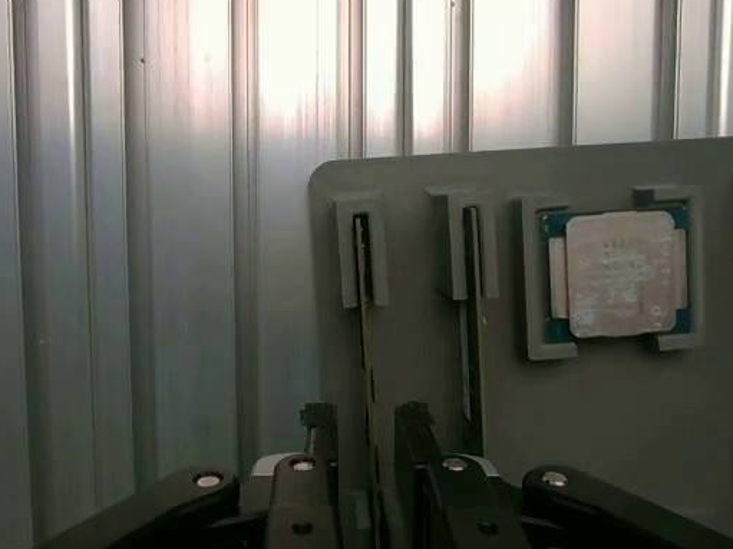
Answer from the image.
the square silver processor near (623, 267) z distance from camera (inches) ... 8
